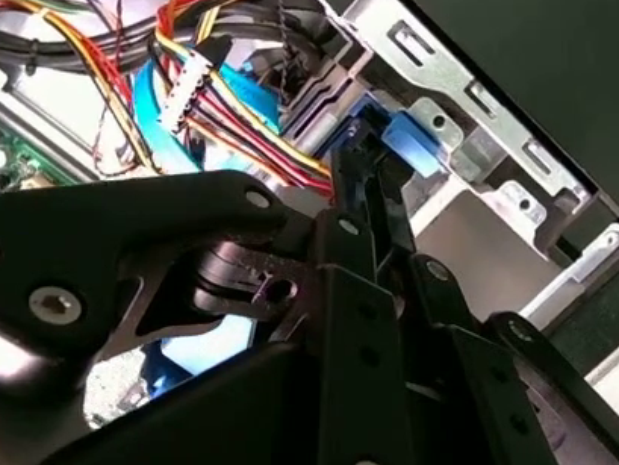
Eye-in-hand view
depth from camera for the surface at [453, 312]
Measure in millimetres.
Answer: 114 mm
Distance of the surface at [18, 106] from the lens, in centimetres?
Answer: 30.8 cm
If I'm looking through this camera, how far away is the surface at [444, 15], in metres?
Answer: 0.141 m
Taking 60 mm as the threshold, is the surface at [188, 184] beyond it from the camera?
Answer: yes
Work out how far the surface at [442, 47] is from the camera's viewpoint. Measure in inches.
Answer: 5.8 in
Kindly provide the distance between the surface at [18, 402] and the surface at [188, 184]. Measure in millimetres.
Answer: 47 mm
